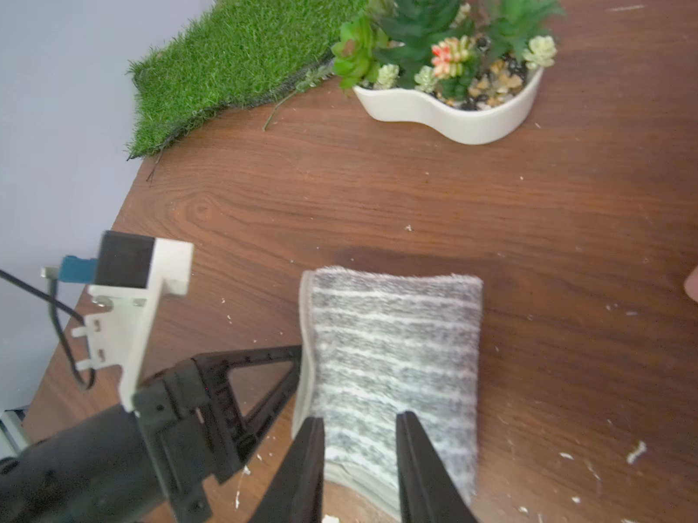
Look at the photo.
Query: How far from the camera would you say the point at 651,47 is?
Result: 0.205 meters
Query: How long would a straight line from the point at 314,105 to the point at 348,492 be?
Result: 0.340 meters
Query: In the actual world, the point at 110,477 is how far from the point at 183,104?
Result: 0.429 meters
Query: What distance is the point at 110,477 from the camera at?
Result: 0.138 meters
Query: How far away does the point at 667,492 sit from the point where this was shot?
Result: 0.146 meters
